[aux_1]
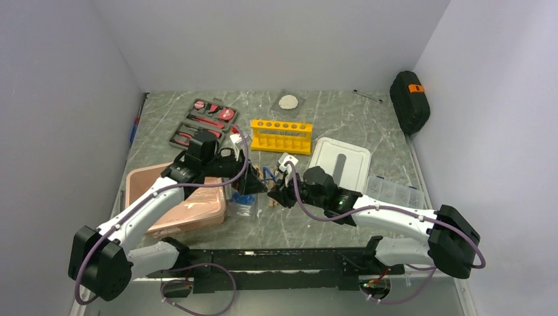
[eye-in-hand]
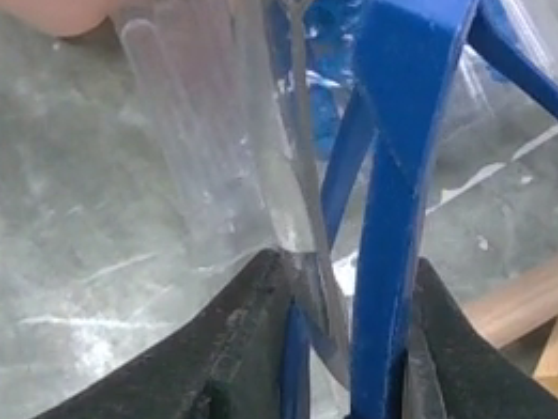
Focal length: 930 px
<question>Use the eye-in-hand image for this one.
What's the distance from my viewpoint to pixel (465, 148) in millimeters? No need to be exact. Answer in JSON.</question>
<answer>{"value_mm": 293}</answer>
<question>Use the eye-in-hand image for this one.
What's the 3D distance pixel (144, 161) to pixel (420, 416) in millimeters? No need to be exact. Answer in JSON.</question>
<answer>{"value_mm": 245}</answer>
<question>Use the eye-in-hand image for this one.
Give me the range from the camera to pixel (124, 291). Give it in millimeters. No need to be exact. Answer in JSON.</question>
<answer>{"value_mm": 309}</answer>
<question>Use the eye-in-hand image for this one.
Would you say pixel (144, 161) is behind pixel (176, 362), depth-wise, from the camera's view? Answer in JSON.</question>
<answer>{"value": true}</answer>
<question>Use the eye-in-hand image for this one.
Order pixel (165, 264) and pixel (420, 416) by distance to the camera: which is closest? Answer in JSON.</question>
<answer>{"value": "pixel (420, 416)"}</answer>
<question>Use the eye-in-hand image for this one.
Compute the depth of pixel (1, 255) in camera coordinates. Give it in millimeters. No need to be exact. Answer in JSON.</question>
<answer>{"value_mm": 323}</answer>
